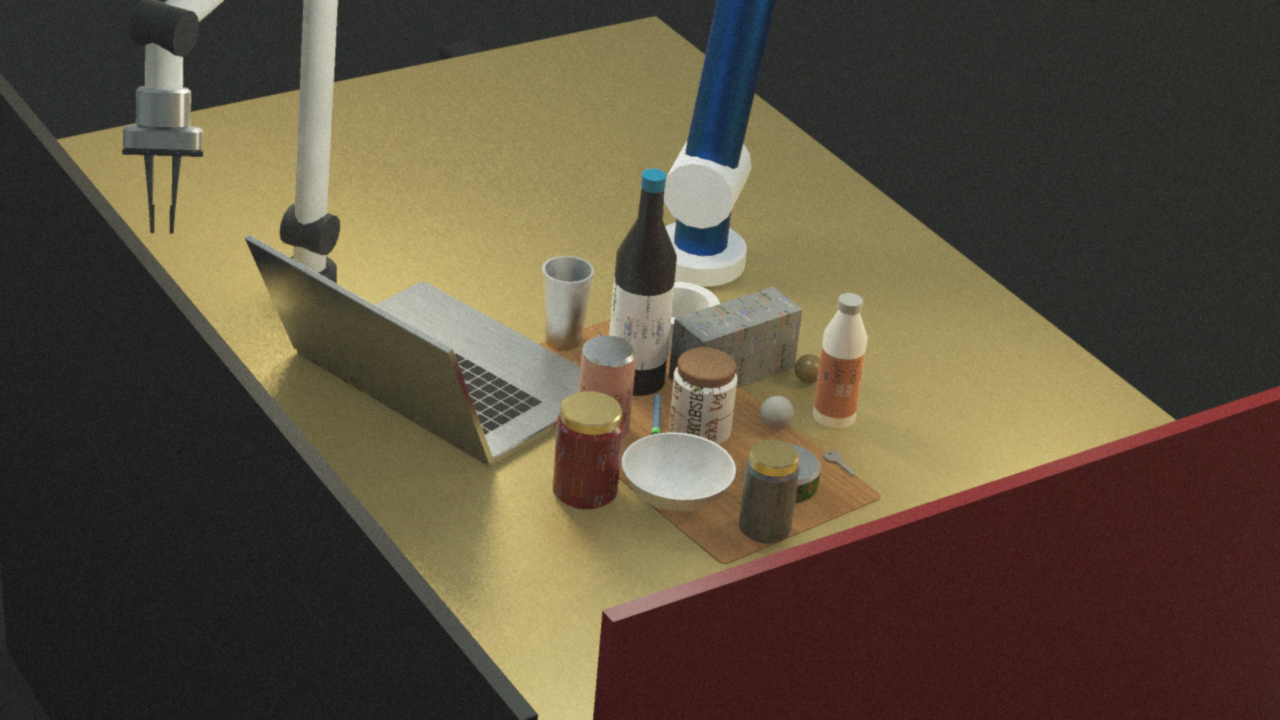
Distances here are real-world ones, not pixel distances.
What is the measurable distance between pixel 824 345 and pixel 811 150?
2.344 feet

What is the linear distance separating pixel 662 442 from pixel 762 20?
0.58 meters

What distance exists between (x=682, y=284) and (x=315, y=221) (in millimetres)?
489

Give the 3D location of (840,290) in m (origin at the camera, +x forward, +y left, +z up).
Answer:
(3.564, -0.274, 0.095)

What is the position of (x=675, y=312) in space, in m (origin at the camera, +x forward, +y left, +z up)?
(3.466, -0.047, 0.063)

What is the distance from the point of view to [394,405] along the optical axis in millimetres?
3229

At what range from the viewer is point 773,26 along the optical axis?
20.683ft

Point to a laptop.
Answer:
(419, 364)

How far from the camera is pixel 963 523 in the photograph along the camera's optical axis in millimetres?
2751

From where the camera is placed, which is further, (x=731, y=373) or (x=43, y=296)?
(x=43, y=296)

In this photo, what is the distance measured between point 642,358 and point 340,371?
0.38m

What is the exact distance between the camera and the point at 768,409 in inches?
127.84

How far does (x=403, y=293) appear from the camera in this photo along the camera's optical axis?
344.7cm

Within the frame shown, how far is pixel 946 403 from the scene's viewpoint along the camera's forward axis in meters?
3.35

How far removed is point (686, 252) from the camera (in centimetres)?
354.7

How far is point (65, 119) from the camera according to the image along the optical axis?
565.5 centimetres

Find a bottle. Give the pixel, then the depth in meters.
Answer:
(841, 365), 3.235 meters

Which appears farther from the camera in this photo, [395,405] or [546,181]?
[546,181]
